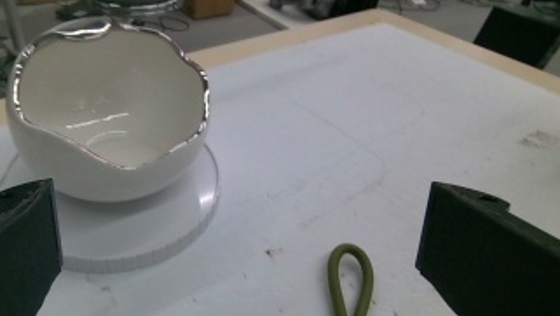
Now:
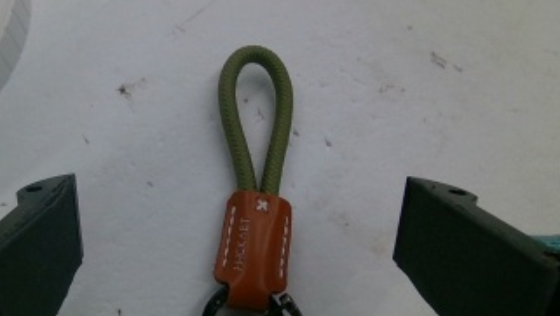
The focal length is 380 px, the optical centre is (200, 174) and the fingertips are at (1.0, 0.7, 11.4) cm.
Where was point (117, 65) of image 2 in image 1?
[266, 237]
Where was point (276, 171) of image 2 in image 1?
out of view
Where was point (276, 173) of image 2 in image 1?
out of view
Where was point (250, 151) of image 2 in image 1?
[345, 304]
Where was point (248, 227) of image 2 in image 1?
out of view
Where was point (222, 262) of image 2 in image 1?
out of view
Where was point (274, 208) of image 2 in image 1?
out of view
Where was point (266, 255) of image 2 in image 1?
out of view
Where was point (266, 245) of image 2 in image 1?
out of view
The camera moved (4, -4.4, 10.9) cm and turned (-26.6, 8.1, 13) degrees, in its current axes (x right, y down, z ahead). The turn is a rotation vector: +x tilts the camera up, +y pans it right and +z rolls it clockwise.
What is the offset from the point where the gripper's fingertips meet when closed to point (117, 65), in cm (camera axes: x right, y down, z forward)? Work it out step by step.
Same point in image 1: (266, 237)
Lens distortion: small
Corrected for the turn = (266, 237) rotated by (26.6, -8.1, -13) degrees = (205, 47)
Shift in x = 205 - 117 = 88 px
Pixels from centre = 205 - 200 = 5 px
Depth = (focal length * move right - pixels from centre * move ahead) / shift = (380 * 4 - 5 * 10.9) / 88 = (1520 - 54.5) / 88 = 1465.5 / 88 = 16.7 cm
Right of the camera = (x - centre x) * depth / focal length = (117 - 200) * 16.7 / 380 = -3.6 cm
Down from the camera = (y - centre y) * depth / focal length = (65 - 174) * 16.7 / 380 = -4.8 cm
From the fingertips = (right, down, depth) - fingertips = (-3.6, -4.8, 16.7) - (1.0, 0.7, 11.4) = (-4.6, -5.5, 5.3) cm
Between the fingers? no
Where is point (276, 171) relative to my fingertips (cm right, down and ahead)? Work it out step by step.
Same point in image 1: out of view, so can't triangulate
Estimated depth ≈ 14.4 cm
Right of the camera = (x - centre x) * depth / focal length = (276 - 200) * 14.4 / 380 = 2.9 cm
Down from the camera = (y - centre y) * depth / focal length = (171 - 174) * 14.4 / 380 = -0.1 cm
From the fingertips = (right, down, depth) - fingertips = (2.9, -0.1, 14.4) - (1.0, 0.7, 11.4) = (1.9, -0.8, 3.0) cm
Between the fingers? no
